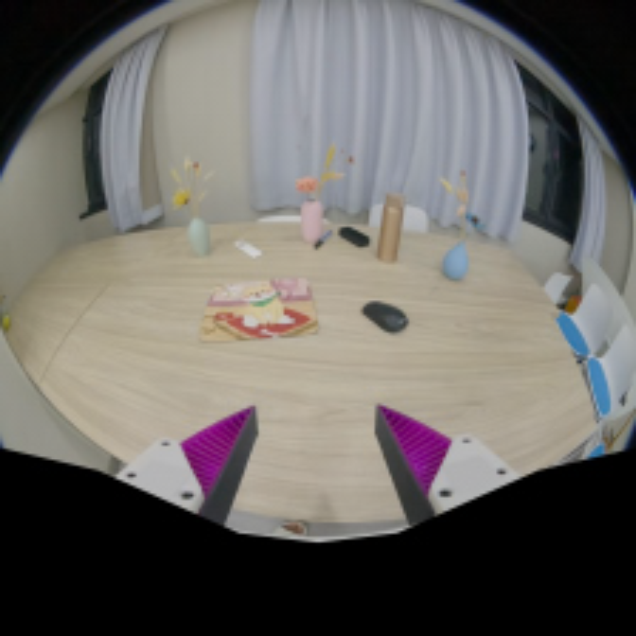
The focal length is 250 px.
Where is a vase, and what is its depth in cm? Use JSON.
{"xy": [194, 228], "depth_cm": 68.0}
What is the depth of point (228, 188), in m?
1.253
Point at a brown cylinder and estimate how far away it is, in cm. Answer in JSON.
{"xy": [390, 228], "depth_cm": 67.5}
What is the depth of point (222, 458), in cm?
9.7
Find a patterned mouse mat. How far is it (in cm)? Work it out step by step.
Position in the image: (259, 316)
Opposite edges: (206, 314), (314, 305)
Size in pixels = sqrt((314 - 206)**2 + (314 - 305)**2) = 108 px
True size ~ 25.3 cm
Distance from the camera = focal length * true size / size in pixels = 250 * 25.3 / 108 = 58.6 cm
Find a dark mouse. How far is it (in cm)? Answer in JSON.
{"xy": [384, 316], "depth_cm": 51.8}
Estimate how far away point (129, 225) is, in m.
1.165
